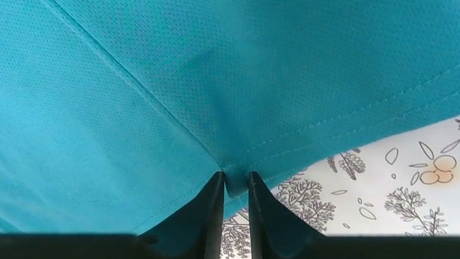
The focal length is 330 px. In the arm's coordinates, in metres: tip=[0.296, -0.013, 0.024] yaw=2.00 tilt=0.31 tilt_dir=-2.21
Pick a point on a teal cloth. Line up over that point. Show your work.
Teal cloth: at (149, 61)
Where the gripper would land: (237, 166)
Error right in the image ~ -0.036 m
Error up in the image ~ 0.049 m
Image right, in the arm's axes = (cos(yaw), sin(yaw)) = (cos(2.00), sin(2.00)) = (-0.416, 0.909)
Image up, in the arm's axes = (-sin(yaw), cos(yaw)) = (-0.909, -0.416)
Move = error right * image right + error up * image up = -0.036 * (-0.416, 0.909) + 0.049 * (-0.909, -0.416) = (-0.030, -0.053) m
Goal = tip + move = (0.296, -0.013) + (-0.030, -0.053) = (0.266, -0.066) m
Length of the move = sqrt((-0.030)**2 + (-0.053)**2) = 0.061 m
Lined up to begin with (within 0.02 m)? 0.061 >= 0.02, so no
